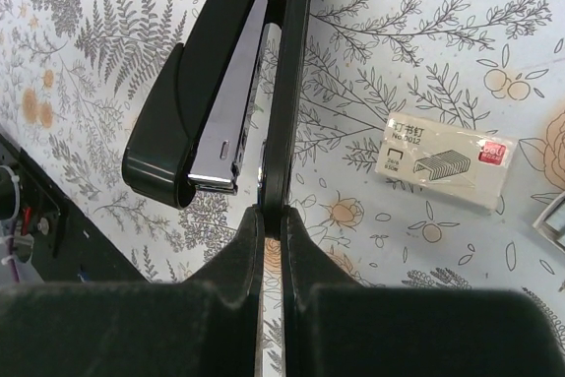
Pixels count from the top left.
please estimate depth for the box at [463, 163]
Answer in meters. 0.163 m.
How wide is the box at [463, 163], so I know how far to open the claw, in meters? 0.029 m.
Give me the depth of the silver channel at [216, 166]. Answer in meters. 0.143 m.
Using depth, how far is the silver channel at [216, 166] from the box at [463, 163], in meters? 0.103 m.
What's the span of the box at [463, 163] along its longest direction, in meters? 0.053 m.
